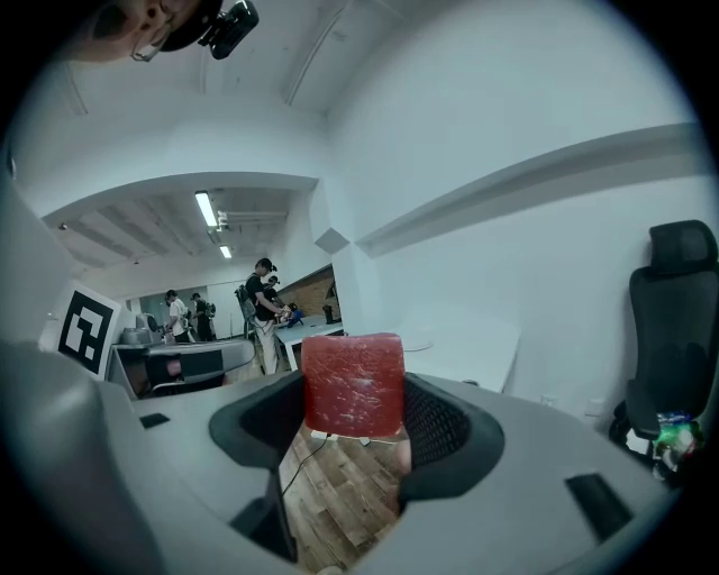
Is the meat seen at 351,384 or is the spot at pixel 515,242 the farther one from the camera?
The spot at pixel 515,242
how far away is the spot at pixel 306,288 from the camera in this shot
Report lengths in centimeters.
315.8 centimeters
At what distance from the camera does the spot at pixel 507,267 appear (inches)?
25.8 inches
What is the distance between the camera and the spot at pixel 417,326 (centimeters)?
111.6 centimeters
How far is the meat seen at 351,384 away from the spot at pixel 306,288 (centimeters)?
322.5 centimeters
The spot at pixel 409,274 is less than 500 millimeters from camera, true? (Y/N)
N
